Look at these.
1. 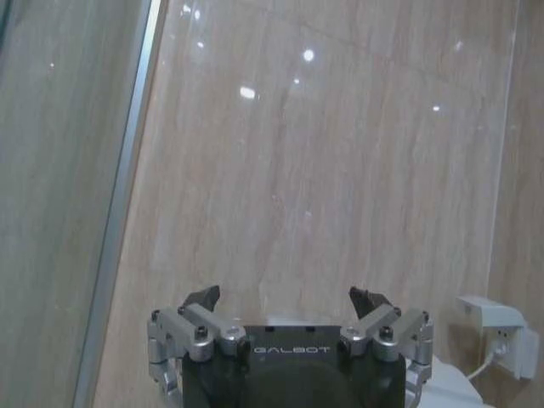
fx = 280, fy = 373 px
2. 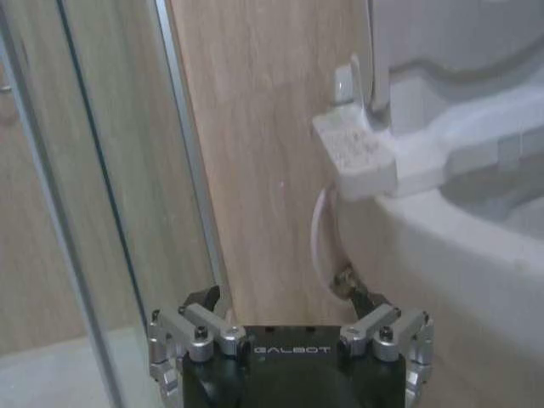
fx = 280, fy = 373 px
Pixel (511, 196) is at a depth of 42 cm.
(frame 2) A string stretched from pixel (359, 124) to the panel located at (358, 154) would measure 11 cm.
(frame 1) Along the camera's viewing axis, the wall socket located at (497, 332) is 74 cm out.
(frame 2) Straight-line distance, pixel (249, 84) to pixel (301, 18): 18 cm.
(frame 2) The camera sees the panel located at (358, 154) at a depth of 38 cm.
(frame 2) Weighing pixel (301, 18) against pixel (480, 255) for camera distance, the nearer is pixel (480, 255).
